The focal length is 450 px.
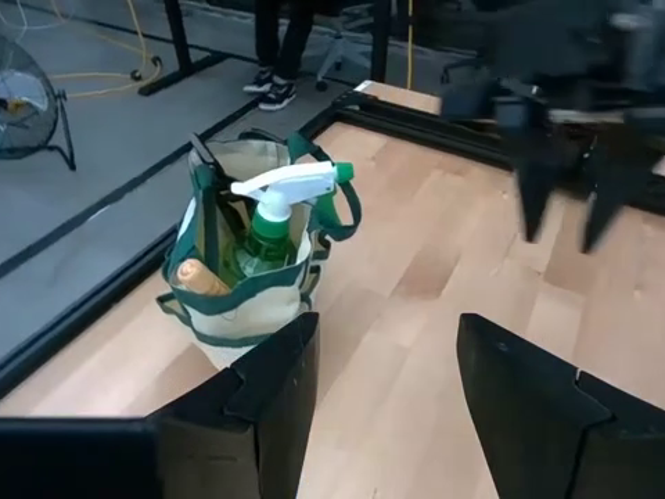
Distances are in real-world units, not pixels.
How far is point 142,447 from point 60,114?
2.990 metres

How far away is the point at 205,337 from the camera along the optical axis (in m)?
0.333

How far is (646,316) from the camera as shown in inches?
18.66

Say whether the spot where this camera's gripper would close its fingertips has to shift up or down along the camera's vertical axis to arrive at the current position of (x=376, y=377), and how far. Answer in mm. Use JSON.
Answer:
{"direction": "down", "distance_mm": 100}

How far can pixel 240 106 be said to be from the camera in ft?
9.221

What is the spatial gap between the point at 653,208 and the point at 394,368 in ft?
1.503

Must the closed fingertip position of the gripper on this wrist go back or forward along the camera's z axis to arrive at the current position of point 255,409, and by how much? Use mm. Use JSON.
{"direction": "back", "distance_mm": 48}

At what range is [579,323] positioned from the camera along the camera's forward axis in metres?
0.467

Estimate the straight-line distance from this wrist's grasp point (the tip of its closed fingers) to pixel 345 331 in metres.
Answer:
0.354

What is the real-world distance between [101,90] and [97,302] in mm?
2974

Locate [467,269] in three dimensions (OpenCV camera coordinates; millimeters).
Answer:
(159, 24, 524)

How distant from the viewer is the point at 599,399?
6.4 cm

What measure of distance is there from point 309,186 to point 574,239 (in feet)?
1.294

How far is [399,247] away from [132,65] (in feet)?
10.880

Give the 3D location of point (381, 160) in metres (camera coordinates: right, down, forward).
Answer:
(0.077, -0.139, 0.697)

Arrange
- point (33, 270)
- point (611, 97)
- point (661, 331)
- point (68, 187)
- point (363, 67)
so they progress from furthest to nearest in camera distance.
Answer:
point (363, 67) → point (68, 187) → point (33, 270) → point (661, 331) → point (611, 97)

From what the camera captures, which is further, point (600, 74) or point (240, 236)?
point (240, 236)

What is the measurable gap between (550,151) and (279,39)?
2.829 m

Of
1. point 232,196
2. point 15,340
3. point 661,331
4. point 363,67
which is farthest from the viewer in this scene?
point 363,67

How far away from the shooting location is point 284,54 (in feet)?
8.940

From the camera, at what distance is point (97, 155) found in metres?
2.372

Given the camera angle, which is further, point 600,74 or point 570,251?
point 570,251

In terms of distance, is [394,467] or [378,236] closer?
[394,467]

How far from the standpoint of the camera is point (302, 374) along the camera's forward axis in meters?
0.084

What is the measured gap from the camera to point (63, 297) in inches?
65.31

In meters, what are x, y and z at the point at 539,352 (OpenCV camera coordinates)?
(0.038, 0.019, 0.081)

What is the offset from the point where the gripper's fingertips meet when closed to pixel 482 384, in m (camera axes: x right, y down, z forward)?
(0.017, 0.007, -0.020)
